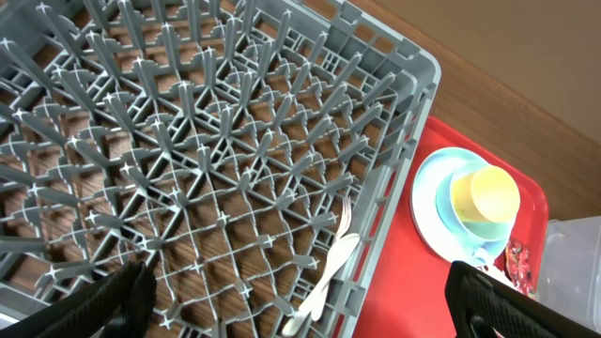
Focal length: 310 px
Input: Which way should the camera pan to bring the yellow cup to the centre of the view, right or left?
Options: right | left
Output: right
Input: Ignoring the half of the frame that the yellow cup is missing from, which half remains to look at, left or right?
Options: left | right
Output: right
